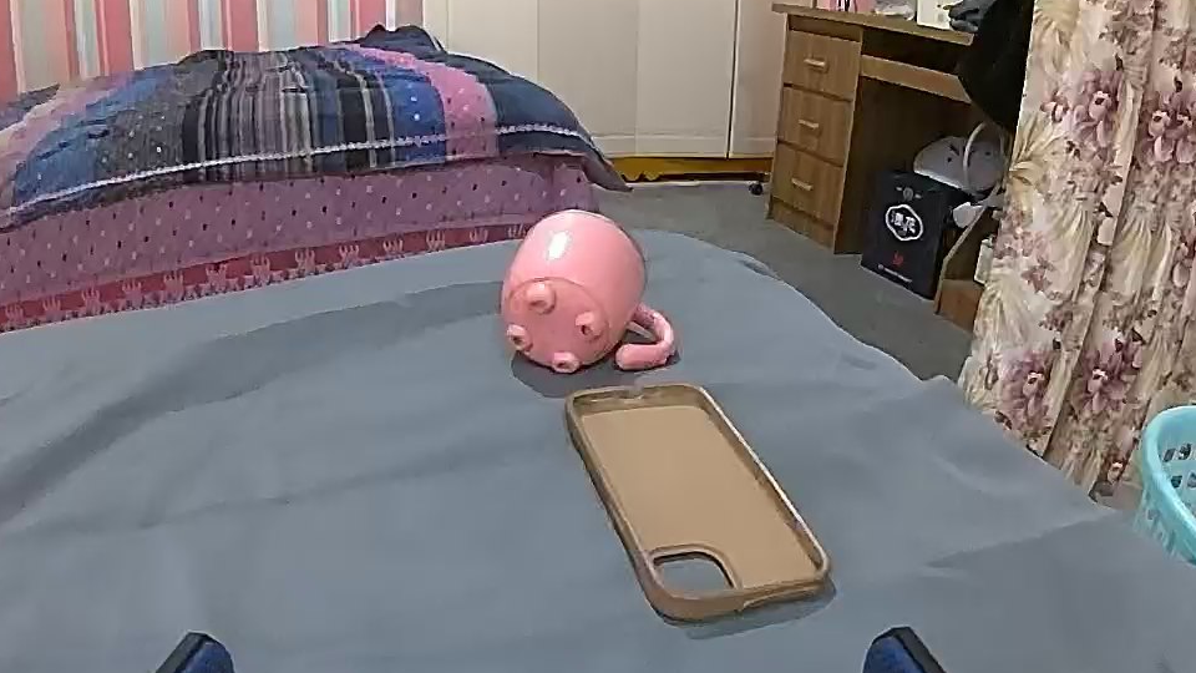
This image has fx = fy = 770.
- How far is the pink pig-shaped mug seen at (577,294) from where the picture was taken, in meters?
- approx. 0.404 m
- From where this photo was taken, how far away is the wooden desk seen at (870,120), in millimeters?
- approx. 1985 mm
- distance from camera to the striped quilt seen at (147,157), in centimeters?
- approx. 109.1 cm
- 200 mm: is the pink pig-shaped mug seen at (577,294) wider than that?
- no
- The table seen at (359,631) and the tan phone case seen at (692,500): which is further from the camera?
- the tan phone case
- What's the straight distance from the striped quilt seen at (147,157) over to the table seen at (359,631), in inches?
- approx. 44.7 in
